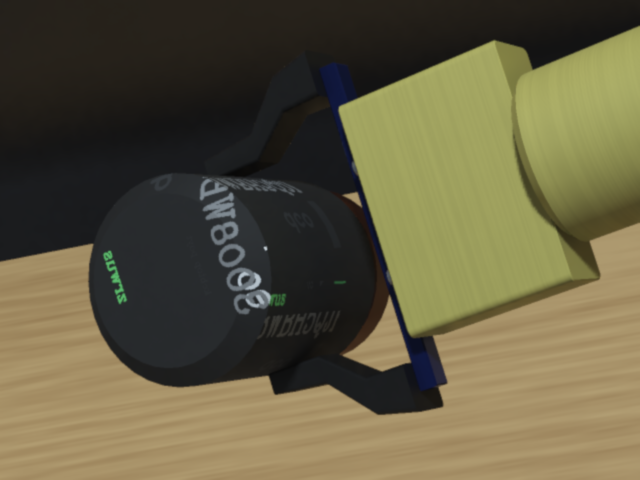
quick q: pixel x=240, y=401 farther from cam than the jar at pixel x=232, y=277? (Y/N) Answer: Y
How far is pixel x=457, y=124 from me, looking through this camera? Answer: 20.0 inches
Compute the depth difference, pixel x=617, y=240 minus pixel x=120, y=259. Answer: 16.1 inches
In this image, which is closer: pixel x=607, y=248 or pixel x=501, y=261? Answer: pixel x=501, y=261
